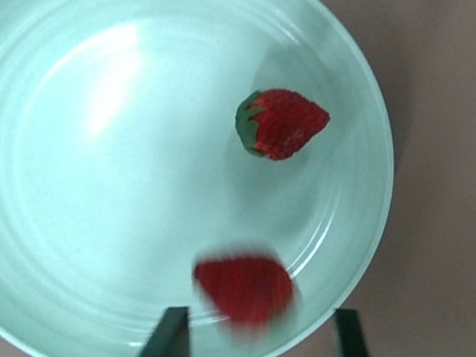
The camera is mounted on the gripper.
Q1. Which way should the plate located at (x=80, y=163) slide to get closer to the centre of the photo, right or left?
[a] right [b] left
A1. a

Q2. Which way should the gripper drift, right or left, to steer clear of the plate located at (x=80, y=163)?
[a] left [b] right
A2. b

